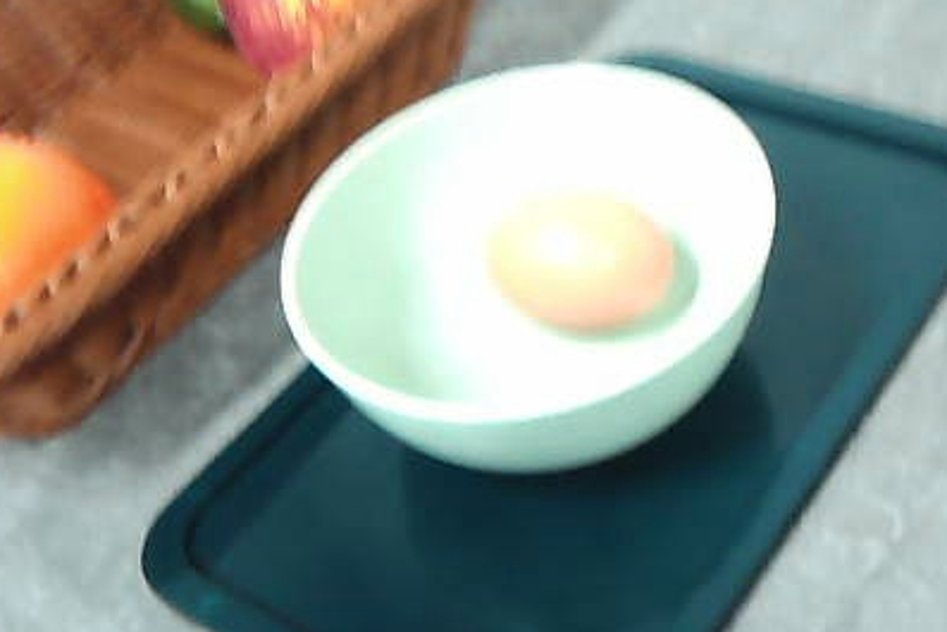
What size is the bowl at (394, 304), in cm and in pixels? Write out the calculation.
Actual size ≈ 13.0 cm
Opposite edges: (282, 267), (764, 267)
Size in the image = 764 − 282 = 482 px
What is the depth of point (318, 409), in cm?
34.5
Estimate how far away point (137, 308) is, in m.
0.35
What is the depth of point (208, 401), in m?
0.36
